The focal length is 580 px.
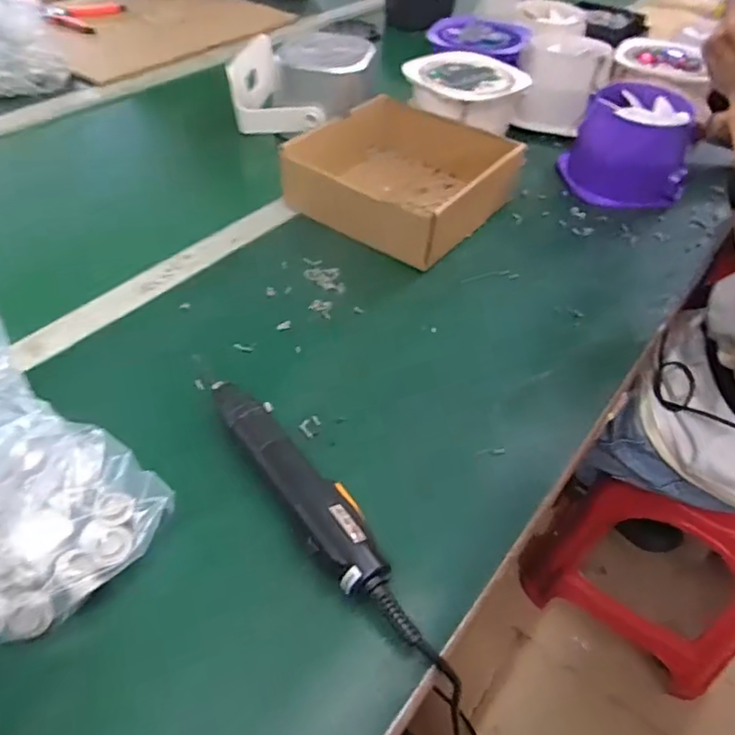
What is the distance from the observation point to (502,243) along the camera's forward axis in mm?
639

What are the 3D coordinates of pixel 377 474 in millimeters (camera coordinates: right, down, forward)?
(8, 82, 444)

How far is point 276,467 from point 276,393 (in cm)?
9.4

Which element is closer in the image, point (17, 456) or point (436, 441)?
point (17, 456)

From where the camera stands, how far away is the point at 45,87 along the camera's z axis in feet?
2.854

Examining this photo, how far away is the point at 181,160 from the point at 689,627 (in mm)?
1200

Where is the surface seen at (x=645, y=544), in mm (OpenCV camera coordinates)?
(495, 316, 1037)

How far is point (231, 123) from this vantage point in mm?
833

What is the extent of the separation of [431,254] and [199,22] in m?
0.853

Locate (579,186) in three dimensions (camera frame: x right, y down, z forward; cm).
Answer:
(26.1, -22.3, 71.5)

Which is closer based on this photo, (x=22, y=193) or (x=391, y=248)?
(x=391, y=248)

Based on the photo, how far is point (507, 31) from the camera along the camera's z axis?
823mm

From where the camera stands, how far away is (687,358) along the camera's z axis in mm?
740

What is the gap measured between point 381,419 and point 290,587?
154 mm

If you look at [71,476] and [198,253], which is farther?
[198,253]

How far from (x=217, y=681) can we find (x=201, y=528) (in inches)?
3.55

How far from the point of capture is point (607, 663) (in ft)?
3.363

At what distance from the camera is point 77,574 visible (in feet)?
1.171

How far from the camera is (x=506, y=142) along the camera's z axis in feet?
2.171

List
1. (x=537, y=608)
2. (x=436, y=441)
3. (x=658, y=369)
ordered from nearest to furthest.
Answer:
(x=436, y=441), (x=658, y=369), (x=537, y=608)

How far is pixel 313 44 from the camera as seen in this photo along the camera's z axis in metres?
0.795

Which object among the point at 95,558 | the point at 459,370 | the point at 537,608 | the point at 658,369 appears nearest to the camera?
the point at 95,558
